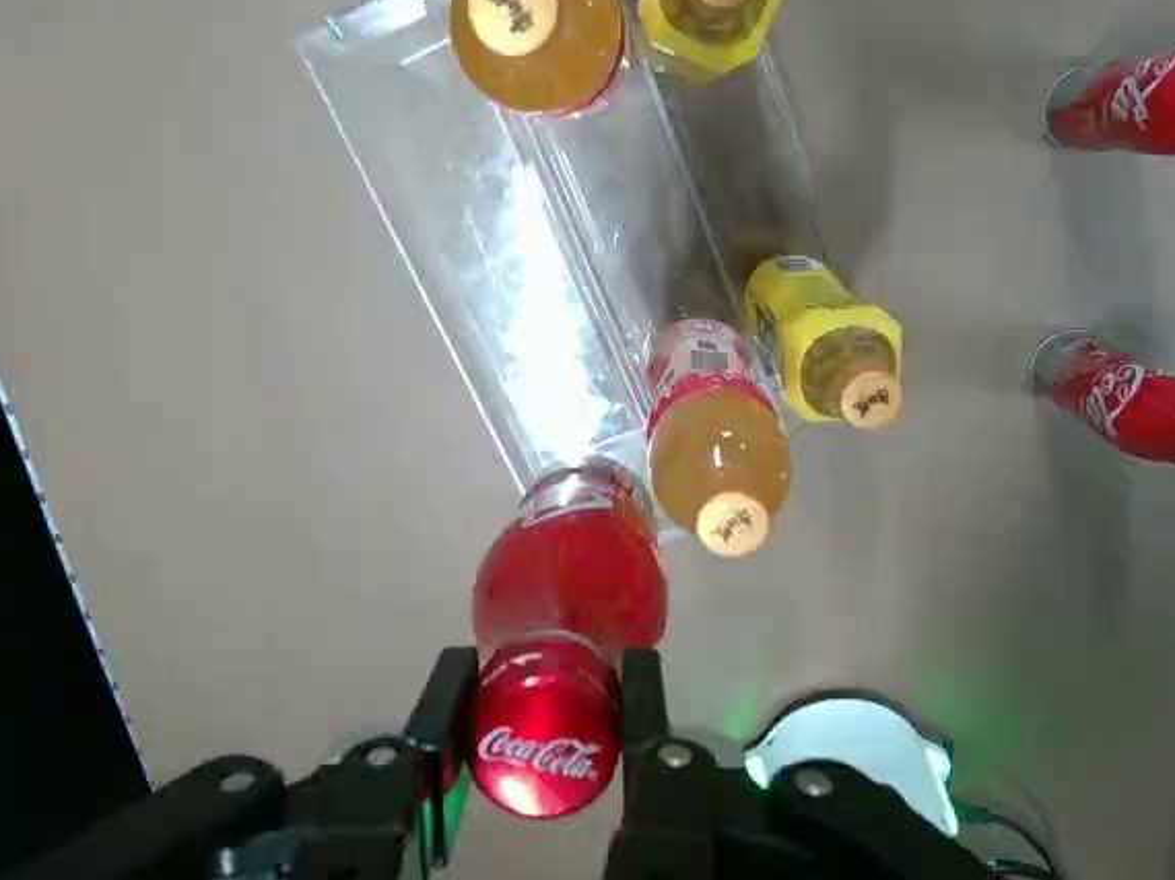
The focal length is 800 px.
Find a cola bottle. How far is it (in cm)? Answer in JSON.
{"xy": [572, 578], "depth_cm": 18.0}
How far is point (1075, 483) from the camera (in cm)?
61.2
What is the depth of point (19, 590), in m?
0.659
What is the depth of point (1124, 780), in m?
0.714
